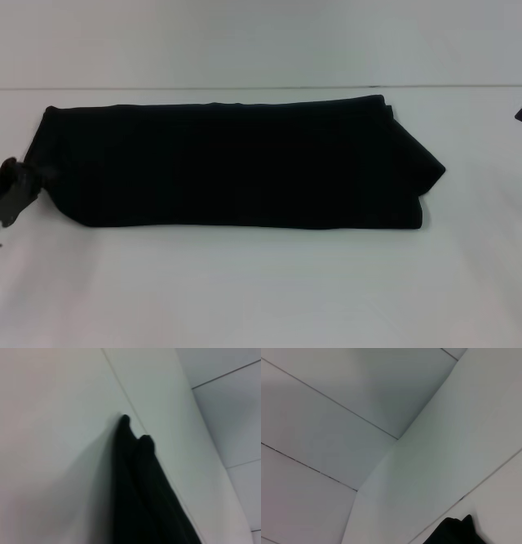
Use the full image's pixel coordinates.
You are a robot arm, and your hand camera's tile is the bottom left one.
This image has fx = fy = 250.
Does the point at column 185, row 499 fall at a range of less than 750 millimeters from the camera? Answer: yes
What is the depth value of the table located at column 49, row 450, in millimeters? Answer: 191 millimeters
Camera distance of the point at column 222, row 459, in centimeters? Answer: 102 centimeters
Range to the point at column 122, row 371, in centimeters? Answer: 38 centimeters
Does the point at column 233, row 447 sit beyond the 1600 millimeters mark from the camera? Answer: no
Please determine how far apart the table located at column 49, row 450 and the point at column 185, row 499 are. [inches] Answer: 13 inches
